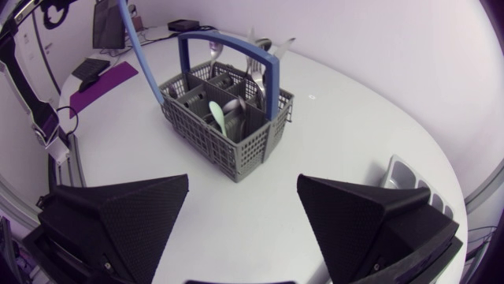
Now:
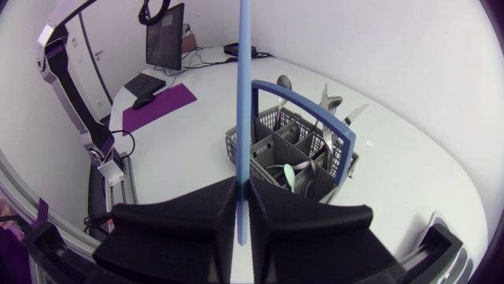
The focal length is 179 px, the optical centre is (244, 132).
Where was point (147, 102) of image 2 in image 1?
[92, 83]
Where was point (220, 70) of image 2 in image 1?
[162, 45]
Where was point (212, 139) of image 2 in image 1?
[151, 105]
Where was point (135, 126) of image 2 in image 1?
[80, 107]
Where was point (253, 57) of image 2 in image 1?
[196, 30]
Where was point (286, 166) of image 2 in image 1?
[211, 104]
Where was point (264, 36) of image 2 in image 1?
[207, 10]
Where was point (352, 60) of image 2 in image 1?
[294, 25]
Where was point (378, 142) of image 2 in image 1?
[322, 96]
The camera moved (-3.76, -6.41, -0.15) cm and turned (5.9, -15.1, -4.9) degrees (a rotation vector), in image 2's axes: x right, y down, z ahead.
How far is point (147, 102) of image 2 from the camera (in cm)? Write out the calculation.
Same point in image 1: (92, 83)
Lens distortion: too large to triangulate
Estimated depth ≈ 75.2 cm
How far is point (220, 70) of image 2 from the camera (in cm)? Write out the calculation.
Same point in image 1: (162, 45)
Lens distortion: too large to triangulate
Estimated depth ≈ 94.0 cm
